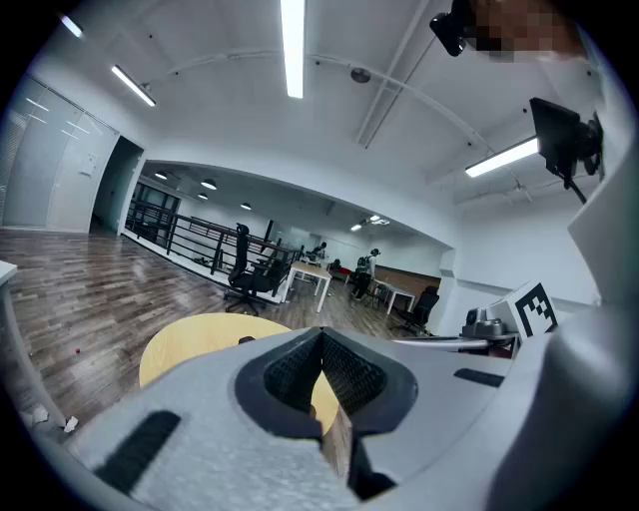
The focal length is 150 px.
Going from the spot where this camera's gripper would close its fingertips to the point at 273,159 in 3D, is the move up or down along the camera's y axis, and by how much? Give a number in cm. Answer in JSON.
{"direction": "up", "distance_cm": 184.3}

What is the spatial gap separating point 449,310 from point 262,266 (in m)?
4.047

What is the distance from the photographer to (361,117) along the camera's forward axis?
2194 millimetres

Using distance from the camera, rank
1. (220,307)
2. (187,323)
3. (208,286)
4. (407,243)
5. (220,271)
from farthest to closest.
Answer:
(407,243)
(220,271)
(208,286)
(220,307)
(187,323)

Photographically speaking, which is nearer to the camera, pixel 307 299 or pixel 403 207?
pixel 403 207

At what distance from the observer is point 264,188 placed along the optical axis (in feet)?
16.451

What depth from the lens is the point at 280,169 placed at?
2533mm

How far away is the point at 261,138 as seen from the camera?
245.5cm

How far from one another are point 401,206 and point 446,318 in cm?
282.4

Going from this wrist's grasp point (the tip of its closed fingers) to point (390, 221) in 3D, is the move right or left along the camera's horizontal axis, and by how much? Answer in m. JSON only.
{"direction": "right", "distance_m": 1.423}

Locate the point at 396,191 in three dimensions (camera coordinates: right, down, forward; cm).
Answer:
(156.9, -129.2, 278.6)

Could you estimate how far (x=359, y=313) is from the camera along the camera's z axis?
11.611 ft

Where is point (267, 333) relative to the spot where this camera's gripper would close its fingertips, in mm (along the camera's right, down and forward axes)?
(-233, 285, 463)

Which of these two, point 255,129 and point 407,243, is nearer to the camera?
point 255,129

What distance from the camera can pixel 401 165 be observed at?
9.051ft

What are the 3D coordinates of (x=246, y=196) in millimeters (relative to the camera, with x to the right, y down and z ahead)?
(-2698, -2095, 4961)

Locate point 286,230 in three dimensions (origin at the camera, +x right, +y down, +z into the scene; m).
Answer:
(-1.252, -0.862, 5.358)

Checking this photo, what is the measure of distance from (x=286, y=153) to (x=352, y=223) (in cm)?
354.7

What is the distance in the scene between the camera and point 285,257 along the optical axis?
2.657 metres

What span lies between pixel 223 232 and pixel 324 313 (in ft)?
8.412

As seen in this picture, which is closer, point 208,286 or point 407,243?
point 208,286

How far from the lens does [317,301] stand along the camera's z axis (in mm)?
3506

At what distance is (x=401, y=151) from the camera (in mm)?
2578

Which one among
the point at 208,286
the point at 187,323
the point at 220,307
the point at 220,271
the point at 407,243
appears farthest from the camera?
the point at 407,243

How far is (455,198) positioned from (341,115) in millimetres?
3331

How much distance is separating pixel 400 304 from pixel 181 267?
6.070 m

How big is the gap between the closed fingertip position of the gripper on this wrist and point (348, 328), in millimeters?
2802
